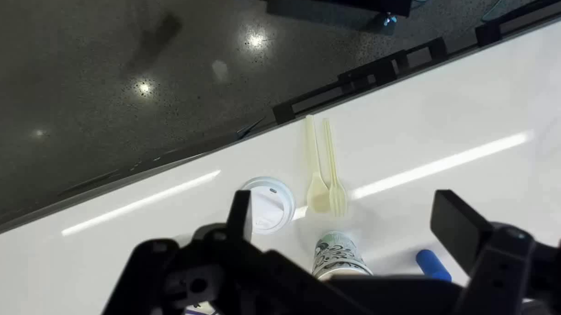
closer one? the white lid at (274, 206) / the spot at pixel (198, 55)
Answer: the white lid at (274, 206)
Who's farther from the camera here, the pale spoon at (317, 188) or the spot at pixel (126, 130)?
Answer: the spot at pixel (126, 130)
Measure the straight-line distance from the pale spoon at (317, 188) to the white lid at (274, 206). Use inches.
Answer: 2.7 inches
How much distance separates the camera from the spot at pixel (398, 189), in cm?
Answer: 49.9 centimetres
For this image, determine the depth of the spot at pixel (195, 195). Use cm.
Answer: 52.2 centimetres
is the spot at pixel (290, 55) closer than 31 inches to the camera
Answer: no
